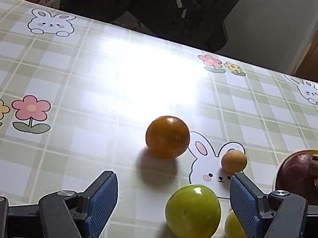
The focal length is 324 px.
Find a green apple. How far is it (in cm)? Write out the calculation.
Pixel: (192, 213)
Opposite edges: (164, 214), (221, 214)
Size in the image = 221 - 164 = 57 px
Actual size ≈ 4.5 cm
Distance from the camera = focal length * actual size / size in the image = 324 * 4.5 / 57 = 25.6 cm
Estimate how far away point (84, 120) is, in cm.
32.6
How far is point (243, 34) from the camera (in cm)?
143.7
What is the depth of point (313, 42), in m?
0.711
